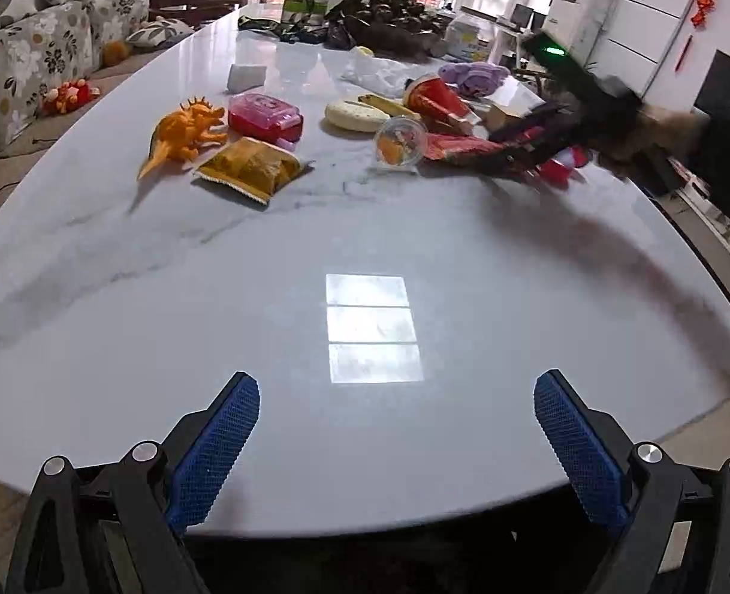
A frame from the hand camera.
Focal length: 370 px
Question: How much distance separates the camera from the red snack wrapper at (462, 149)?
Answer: Around 12.7 inches

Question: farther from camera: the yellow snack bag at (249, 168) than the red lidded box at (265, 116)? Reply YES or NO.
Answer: NO

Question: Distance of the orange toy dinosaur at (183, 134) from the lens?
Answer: Around 9.3 inches

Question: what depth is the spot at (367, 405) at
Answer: Around 6.3 inches

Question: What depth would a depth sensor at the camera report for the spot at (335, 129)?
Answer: Around 12.9 inches

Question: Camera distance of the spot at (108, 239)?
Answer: Around 7.4 inches

